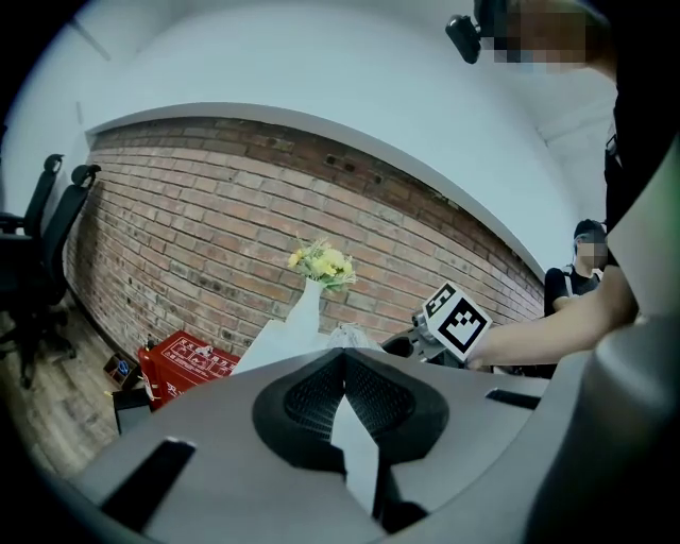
Seen from the camera, the point at (376, 360) lies at a depth of 0.084 m.
The distance from the camera to the point at (205, 210) is 0.478 m.
The camera depth at the point at (429, 391) is 0.048 m.
The z-distance from the camera to the point at (383, 168) is 0.555 m.
Between the point at (253, 204) and the point at (376, 128), the one more in the foreground is the point at (376, 128).
The depth of the point at (296, 289) is 0.553 m.
